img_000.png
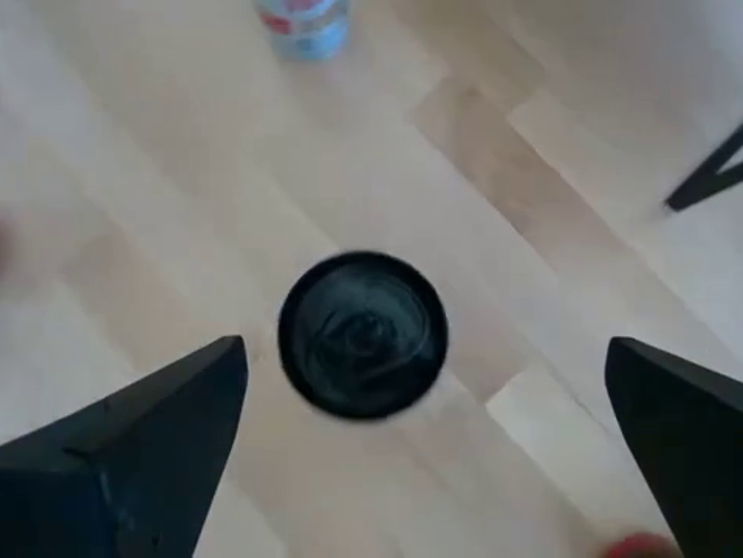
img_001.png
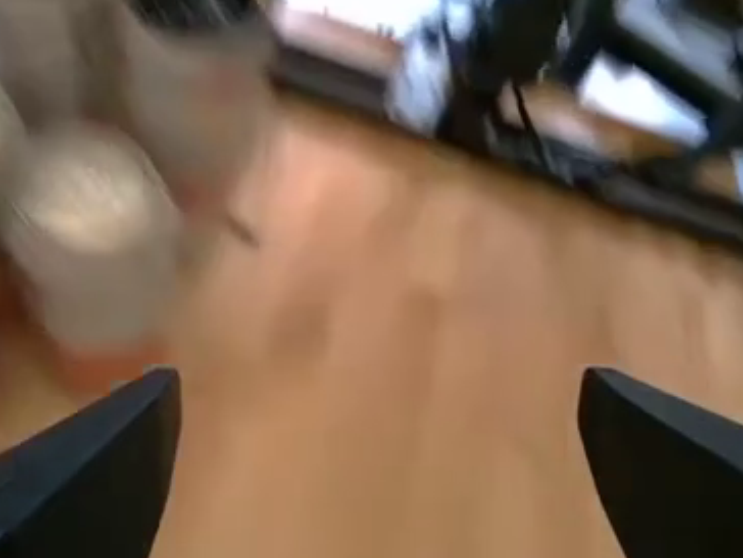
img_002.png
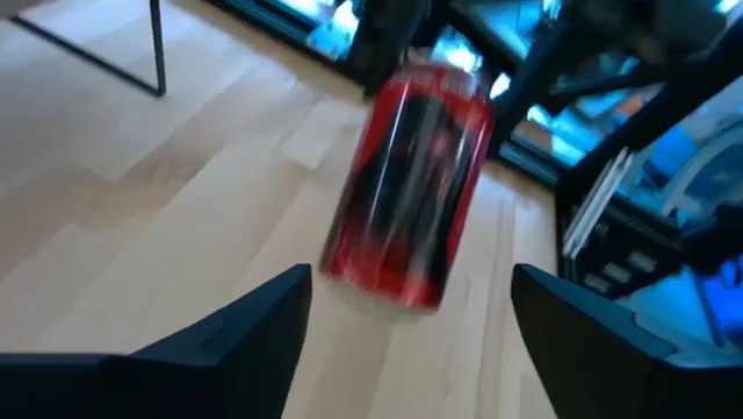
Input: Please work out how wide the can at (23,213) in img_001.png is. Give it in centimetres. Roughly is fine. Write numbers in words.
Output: Six centimetres
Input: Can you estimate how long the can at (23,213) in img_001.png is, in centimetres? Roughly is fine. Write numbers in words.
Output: Ten centimetres
